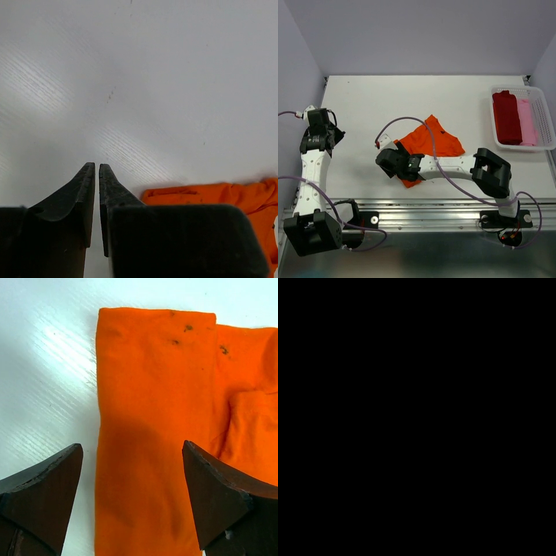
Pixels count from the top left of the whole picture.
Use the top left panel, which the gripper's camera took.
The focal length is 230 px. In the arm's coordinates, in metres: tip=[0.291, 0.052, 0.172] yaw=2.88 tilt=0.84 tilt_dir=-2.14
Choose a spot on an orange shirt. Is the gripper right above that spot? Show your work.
Orange shirt: at (220, 191)
Going straight down, the gripper lands at: (63, 143)
Offset right in the image ~ 0.272 m
Offset up in the image ~ -0.097 m
Image right, in the arm's axes = (cos(yaw), sin(yaw)) = (cos(2.88), sin(2.88)) = (-0.966, 0.259)
Image up, in the arm's axes = (-sin(yaw), cos(yaw)) = (-0.259, -0.966)
Move = offset right * image right + offset up * image up = 0.272 * (-0.966, 0.259) + (-0.097) * (-0.259, -0.966) = (-0.238, 0.164) m
New position = tip + move = (0.291, 0.052) + (-0.238, 0.164) = (0.053, 0.216) m
Length of the move = sqrt((-0.238)**2 + 0.164**2) = 0.289 m
Lined up (within 0.02 m)? 0.289 >= 0.02, so no
